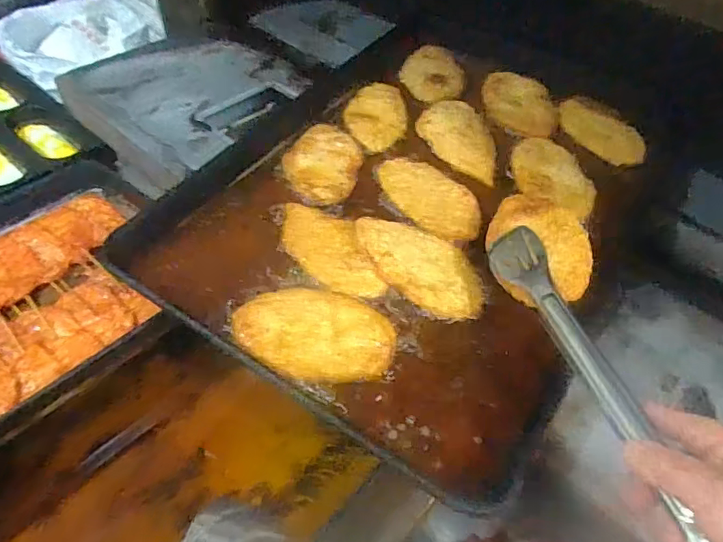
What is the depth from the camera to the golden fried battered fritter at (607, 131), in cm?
66.2
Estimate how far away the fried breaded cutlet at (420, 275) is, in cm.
50.4
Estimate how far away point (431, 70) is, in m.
0.727
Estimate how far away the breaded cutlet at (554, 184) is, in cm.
60.1
